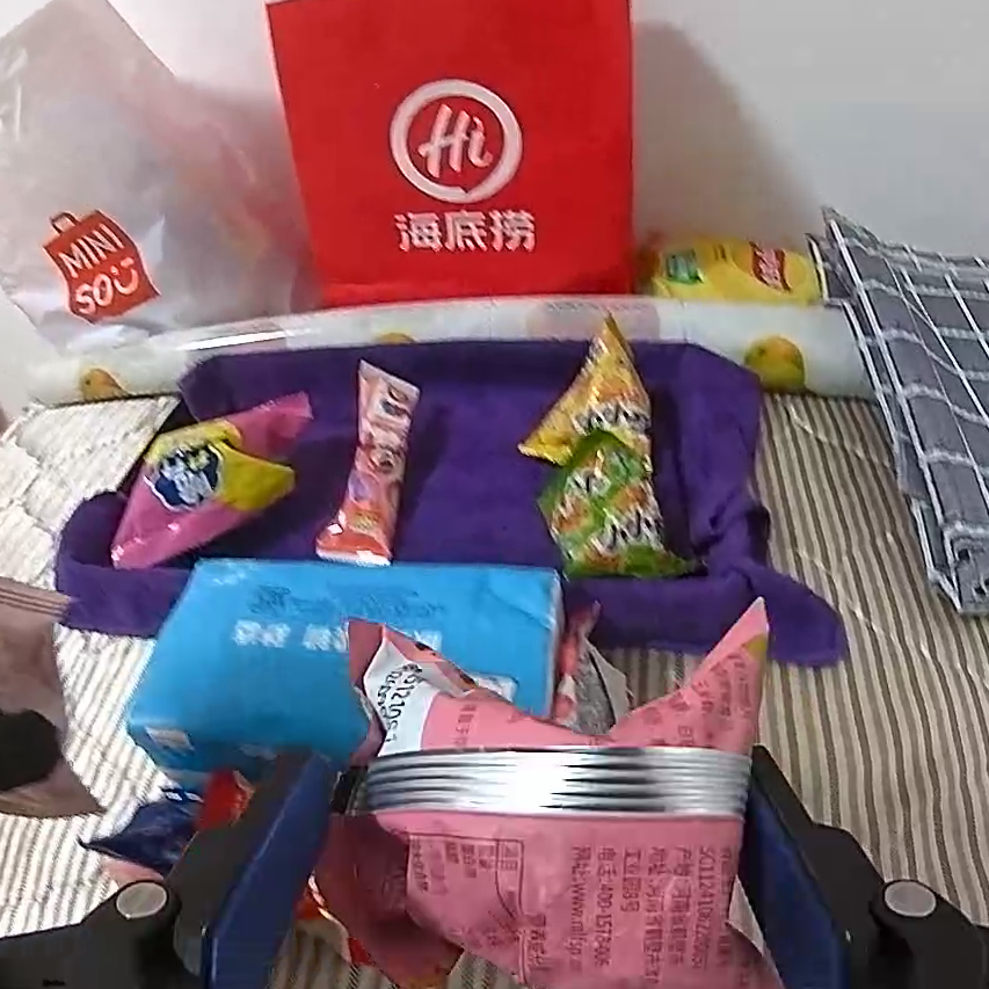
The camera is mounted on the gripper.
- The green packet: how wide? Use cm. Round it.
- 5 cm
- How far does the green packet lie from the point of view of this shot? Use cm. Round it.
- 31 cm
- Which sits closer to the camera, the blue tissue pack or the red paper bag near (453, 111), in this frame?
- the blue tissue pack
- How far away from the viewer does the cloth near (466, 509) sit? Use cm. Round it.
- 37 cm
